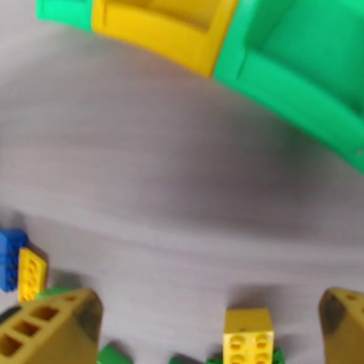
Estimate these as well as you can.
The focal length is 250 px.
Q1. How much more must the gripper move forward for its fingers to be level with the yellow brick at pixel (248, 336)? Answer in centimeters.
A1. Around 1.6 cm

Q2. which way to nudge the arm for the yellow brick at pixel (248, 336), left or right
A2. Right

